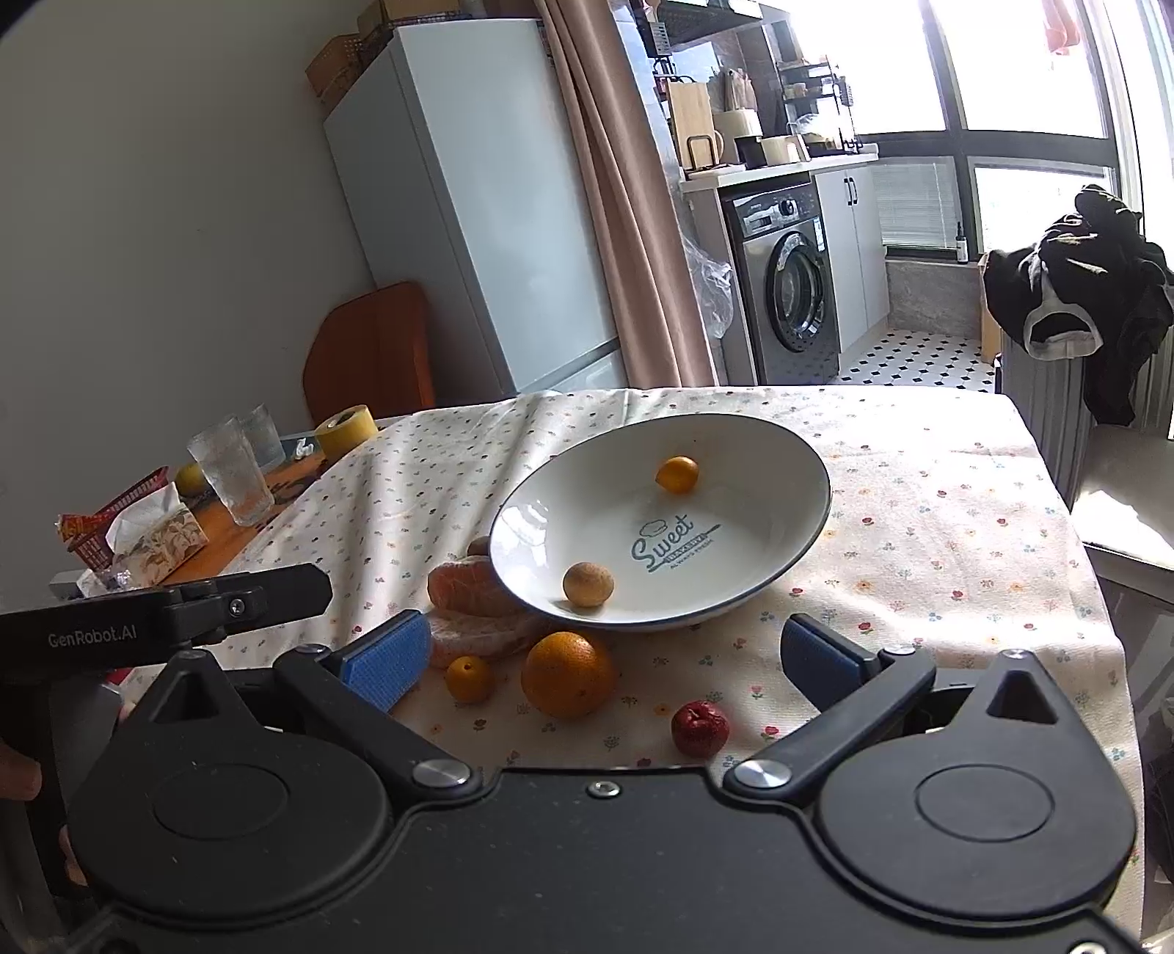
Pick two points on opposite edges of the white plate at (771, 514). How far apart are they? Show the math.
Physical size ≈ 19.9 cm
Edge pixels: (491, 551), (832, 494)
Apparent size = sqrt((832 - 491)^2 + (551 - 494)^2) = 346 px
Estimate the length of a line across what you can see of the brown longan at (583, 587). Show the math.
Physical size ≈ 2.9 cm
Edge pixels: (562, 587), (615, 587)
Apparent size = 615 - 562 = 53 px
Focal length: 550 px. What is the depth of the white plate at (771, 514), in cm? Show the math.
Depth = focal length * physical size / apparent size = 550 * 19.9 / 346 = 31.6 cm
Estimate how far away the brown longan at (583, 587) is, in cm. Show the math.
Depth = focal length * physical size / apparent size = 550 * 2.9 / 53 = 30.1 cm
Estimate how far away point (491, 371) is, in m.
1.157
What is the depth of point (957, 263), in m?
2.023
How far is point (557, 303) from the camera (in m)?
1.180
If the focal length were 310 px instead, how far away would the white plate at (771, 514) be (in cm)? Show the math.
Depth = focal length * physical size / apparent size = 310 * 19.9 / 346 = 17.8 cm
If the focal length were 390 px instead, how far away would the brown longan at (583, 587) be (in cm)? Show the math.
Depth = focal length * physical size / apparent size = 390 * 2.9 / 53 = 21.3 cm
